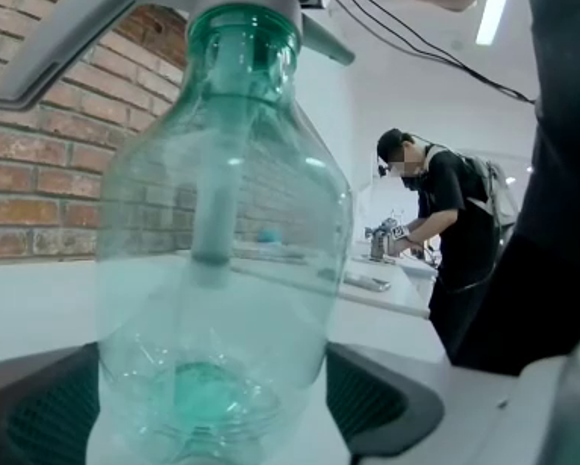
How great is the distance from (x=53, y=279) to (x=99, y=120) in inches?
13.39

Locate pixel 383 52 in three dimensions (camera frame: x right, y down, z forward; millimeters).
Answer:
(1303, -2198, 2514)

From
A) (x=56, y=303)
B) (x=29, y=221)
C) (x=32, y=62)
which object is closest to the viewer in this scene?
(x=32, y=62)

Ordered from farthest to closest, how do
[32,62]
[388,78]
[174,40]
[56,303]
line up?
[388,78] > [174,40] > [56,303] > [32,62]

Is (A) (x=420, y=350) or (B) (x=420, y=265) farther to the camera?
(B) (x=420, y=265)

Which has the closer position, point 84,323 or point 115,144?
point 84,323

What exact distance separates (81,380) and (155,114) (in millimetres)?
613

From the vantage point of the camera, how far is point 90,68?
0.292 metres

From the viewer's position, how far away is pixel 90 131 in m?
0.323

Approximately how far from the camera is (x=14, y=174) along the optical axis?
0.197 meters

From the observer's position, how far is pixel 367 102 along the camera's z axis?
3.128m

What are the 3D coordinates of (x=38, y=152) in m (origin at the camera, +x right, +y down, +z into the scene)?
(-0.426, -0.153, 0.233)

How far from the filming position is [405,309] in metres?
0.386

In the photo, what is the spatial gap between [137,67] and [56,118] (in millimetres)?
245

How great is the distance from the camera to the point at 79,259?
328 mm

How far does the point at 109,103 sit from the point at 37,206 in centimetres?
27.2

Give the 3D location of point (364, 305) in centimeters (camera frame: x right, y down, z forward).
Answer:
(13.3, 12.5, 40.4)

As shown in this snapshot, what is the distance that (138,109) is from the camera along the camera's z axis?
0.422 m

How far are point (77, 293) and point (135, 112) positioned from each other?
433 mm

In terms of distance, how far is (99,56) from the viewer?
0.995 ft

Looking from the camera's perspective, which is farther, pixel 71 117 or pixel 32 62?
pixel 71 117

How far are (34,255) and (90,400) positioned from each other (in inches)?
16.85

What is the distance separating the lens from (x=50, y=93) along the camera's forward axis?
23.1 centimetres
